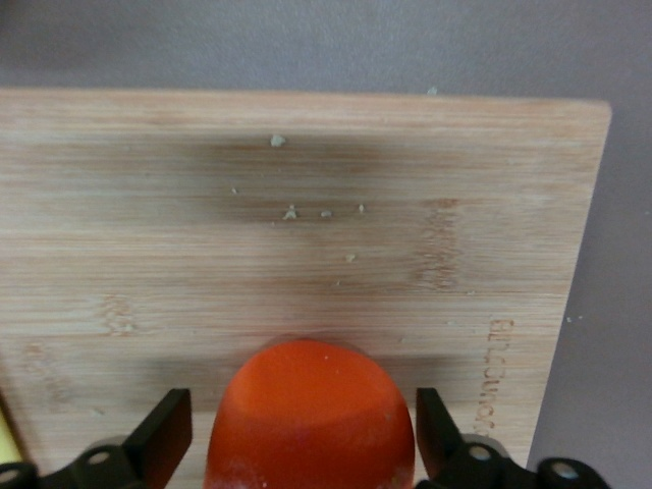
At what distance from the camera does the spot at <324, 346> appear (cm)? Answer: Depth: 14.9 centimetres.
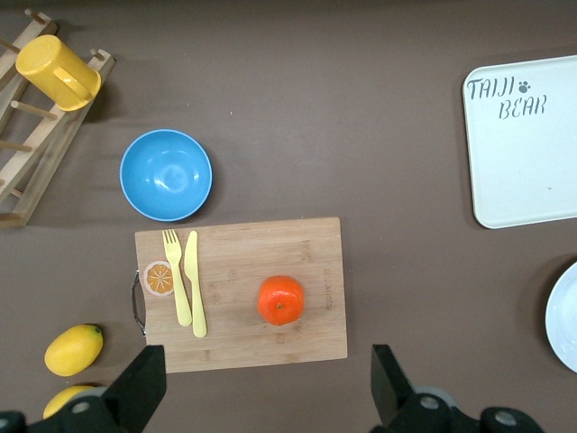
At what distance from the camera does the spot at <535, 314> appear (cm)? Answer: Depth: 60.2 centimetres.
